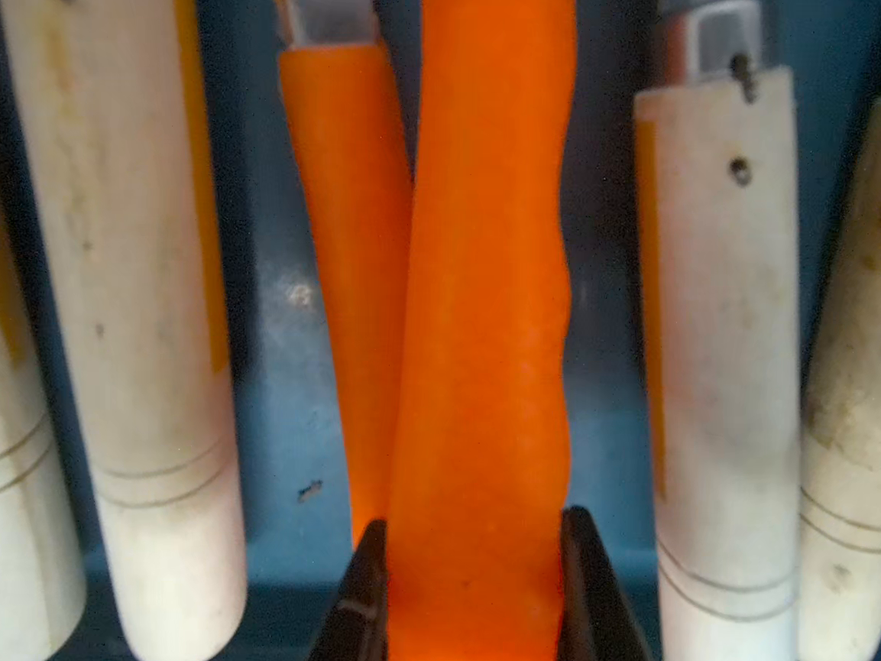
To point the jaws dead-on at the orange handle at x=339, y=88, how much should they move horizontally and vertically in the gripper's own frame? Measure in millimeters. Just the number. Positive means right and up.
-16, 76
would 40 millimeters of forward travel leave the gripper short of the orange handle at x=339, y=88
no
